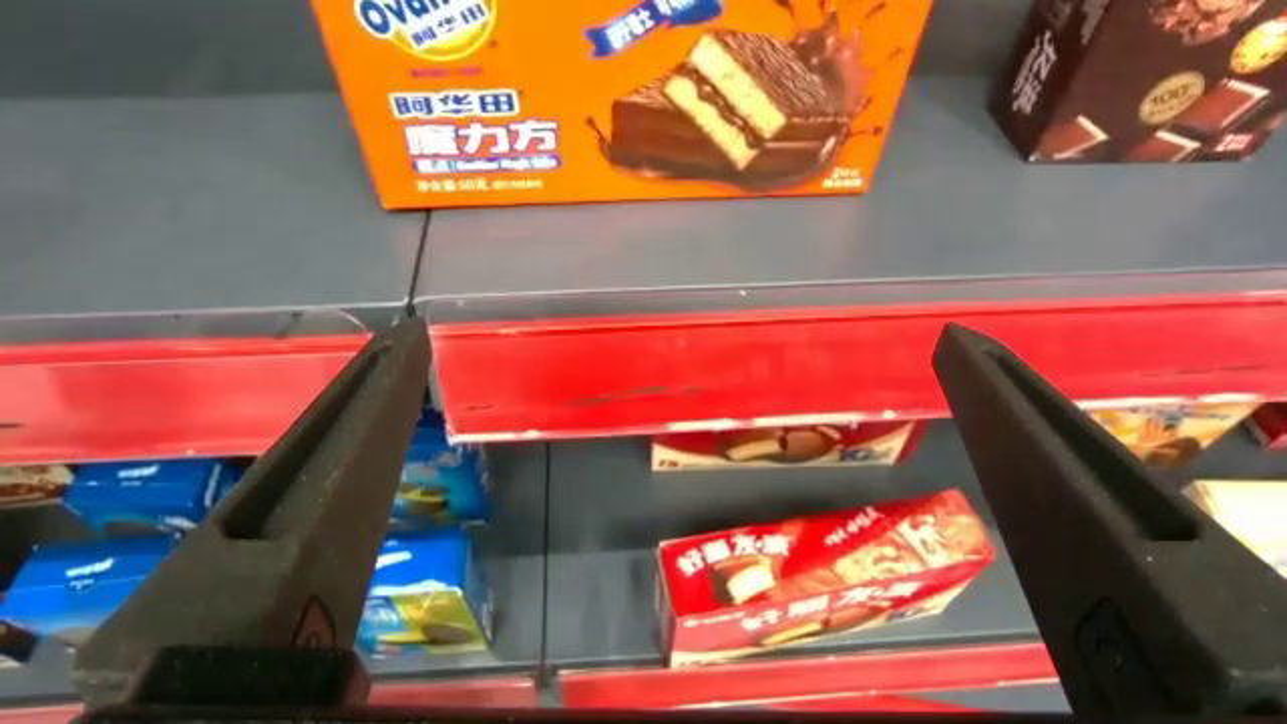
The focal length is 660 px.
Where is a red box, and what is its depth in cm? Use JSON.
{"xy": [825, 574], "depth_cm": 44.8}
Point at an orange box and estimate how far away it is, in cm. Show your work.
Position in the image: (624, 91)
Edge pixels: (346, 105), (895, 105)
Apparent size = 895 - 346 = 549 px
Actual size: about 18.1 cm
Distance = focal length * actual size / apparent size = 660 * 18.1 / 549 = 21.8 cm
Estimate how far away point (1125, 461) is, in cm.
8.6
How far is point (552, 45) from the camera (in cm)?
20.0
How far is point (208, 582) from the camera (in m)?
0.07
